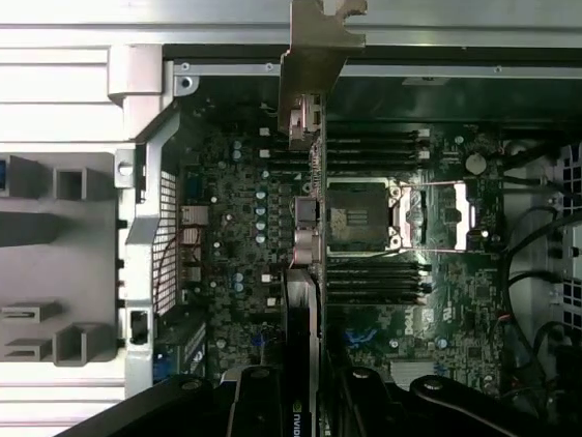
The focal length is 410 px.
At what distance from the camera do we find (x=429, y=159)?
1.280 feet

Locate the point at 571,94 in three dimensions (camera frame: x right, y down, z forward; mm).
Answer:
(199, -88, 289)

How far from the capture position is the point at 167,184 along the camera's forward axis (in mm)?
323

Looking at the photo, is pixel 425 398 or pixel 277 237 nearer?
pixel 425 398

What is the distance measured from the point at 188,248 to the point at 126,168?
5.14 inches

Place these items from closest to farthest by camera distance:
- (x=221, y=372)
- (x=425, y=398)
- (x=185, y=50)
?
(x=425, y=398), (x=185, y=50), (x=221, y=372)

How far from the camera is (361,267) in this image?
0.389 meters

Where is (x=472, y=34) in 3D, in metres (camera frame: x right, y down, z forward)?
(0.187, -0.189, 0.418)

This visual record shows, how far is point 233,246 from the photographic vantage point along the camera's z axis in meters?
0.388

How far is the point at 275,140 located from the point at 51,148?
0.230 m

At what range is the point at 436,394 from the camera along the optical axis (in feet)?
0.318

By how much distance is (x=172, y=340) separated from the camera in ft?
0.936

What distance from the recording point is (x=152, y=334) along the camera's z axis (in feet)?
0.787

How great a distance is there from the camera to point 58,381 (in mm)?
403

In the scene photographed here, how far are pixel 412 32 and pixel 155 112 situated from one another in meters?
0.299

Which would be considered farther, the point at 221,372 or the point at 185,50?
the point at 221,372

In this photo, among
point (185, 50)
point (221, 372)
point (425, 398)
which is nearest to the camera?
point (425, 398)

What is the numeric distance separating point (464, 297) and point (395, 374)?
99mm

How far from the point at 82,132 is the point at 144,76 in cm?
20.8

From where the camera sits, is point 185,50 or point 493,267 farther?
point 493,267

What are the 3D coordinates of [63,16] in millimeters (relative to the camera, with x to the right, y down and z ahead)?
(-232, -207, 408)

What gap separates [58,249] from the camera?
400 mm

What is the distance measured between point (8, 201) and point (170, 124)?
0.812 ft
